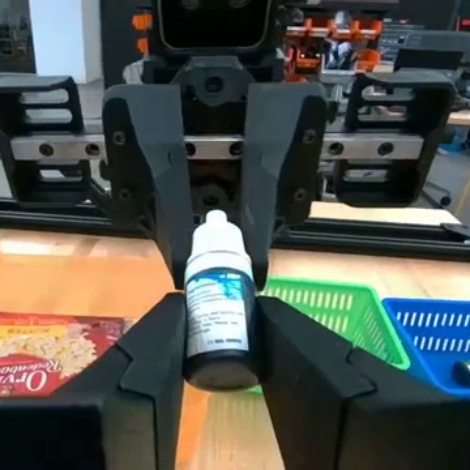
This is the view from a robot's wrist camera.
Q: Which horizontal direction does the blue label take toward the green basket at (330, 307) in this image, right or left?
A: right
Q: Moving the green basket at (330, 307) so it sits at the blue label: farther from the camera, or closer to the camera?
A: closer
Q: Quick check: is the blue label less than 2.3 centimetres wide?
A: yep
